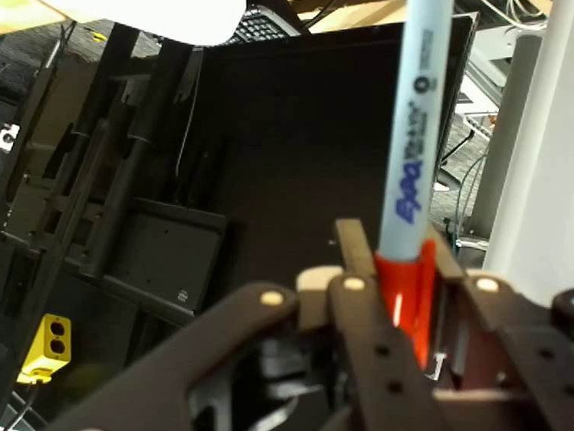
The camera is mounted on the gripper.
distance from camera to point (365, 405)? Answer in a sentence. Answer: From the viewpoint of this photo, point (365, 405) is 0.08 m away.
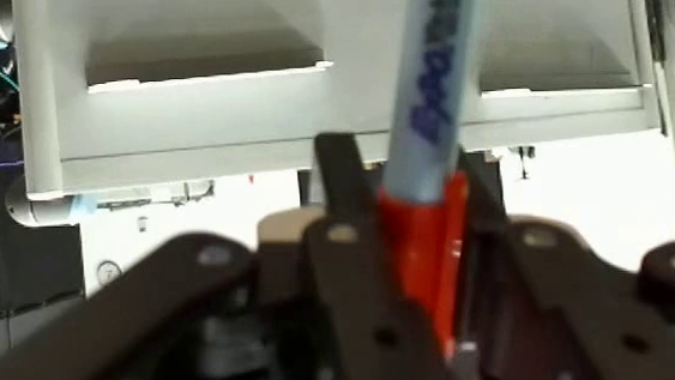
distance from camera to point (312, 53)? Answer in a sentence. Answer: From the viewpoint of this photo, point (312, 53) is 1.13 m away.
